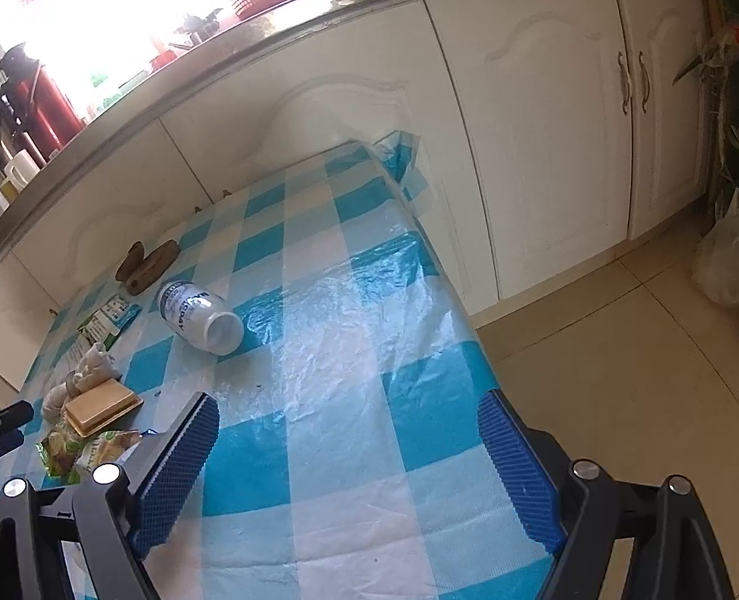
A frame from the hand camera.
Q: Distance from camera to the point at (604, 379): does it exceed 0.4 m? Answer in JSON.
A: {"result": true}
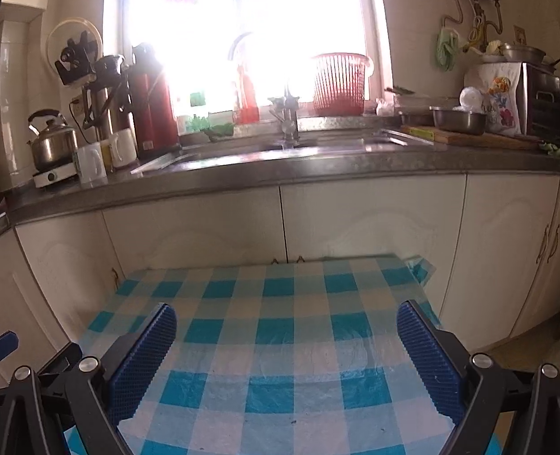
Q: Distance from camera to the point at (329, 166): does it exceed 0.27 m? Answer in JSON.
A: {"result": true}
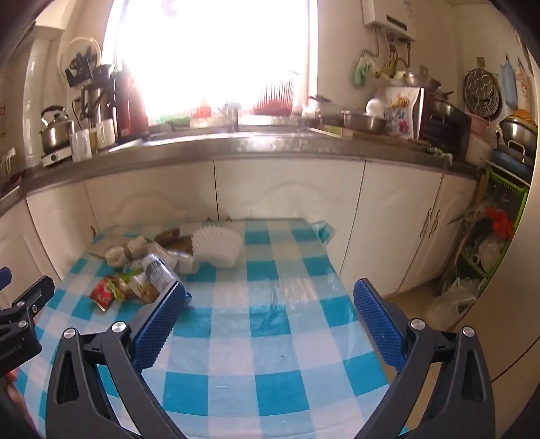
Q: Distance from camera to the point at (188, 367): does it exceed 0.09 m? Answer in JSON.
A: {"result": true}
